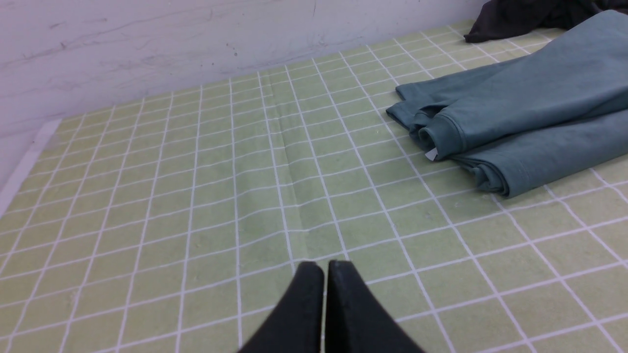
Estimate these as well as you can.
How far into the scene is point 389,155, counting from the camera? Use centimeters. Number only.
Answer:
48.6
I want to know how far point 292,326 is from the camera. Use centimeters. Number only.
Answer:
8.2
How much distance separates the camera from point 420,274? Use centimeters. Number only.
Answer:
34.9
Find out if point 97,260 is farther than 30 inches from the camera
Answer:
No.
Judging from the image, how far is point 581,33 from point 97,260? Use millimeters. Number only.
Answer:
598
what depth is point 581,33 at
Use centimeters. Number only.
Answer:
53.5
